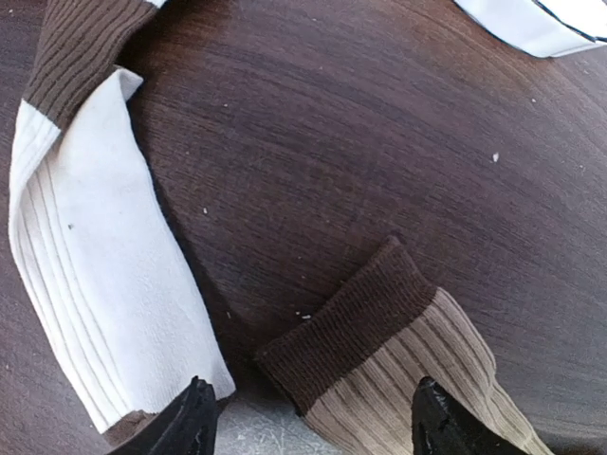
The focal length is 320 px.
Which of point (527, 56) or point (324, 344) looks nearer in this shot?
point (324, 344)

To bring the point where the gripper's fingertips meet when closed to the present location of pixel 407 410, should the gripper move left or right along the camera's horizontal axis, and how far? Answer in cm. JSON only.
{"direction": "right", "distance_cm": 4.0}

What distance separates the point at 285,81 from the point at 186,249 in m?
0.08

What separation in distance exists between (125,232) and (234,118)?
6.2 cm

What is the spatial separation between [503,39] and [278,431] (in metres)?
0.23

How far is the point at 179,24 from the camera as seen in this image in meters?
0.12

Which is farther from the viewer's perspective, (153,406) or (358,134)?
(358,134)

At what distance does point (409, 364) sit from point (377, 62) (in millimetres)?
133

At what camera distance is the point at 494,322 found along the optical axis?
125mm

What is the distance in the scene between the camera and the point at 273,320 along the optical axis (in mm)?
116

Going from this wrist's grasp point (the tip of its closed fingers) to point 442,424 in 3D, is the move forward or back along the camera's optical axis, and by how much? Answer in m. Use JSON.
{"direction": "back", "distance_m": 0.026}

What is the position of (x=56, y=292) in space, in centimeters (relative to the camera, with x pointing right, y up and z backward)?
(-10.3, -2.7, -10.2)

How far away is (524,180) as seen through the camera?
13.4 centimetres

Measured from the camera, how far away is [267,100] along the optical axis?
125 mm

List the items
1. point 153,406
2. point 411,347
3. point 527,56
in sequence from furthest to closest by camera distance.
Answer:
point 527,56, point 411,347, point 153,406

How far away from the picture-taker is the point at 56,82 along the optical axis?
95 mm

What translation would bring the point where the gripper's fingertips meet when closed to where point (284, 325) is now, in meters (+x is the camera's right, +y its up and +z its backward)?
(-0.011, 0.017, -0.024)

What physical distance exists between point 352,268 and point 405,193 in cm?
3.7

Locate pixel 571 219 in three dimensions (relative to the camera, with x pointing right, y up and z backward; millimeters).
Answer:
(145, 3, -136)

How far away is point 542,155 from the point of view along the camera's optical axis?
5.43 inches

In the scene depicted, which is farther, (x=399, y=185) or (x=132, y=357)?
(x=399, y=185)

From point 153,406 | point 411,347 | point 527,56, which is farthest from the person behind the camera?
point 527,56

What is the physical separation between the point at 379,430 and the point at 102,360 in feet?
0.39

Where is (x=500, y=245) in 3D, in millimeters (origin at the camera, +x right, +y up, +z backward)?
(88, -9, -129)

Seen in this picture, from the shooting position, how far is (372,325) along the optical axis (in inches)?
4.70

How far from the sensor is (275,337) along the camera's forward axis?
0.378 feet

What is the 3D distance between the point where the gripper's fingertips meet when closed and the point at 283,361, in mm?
25
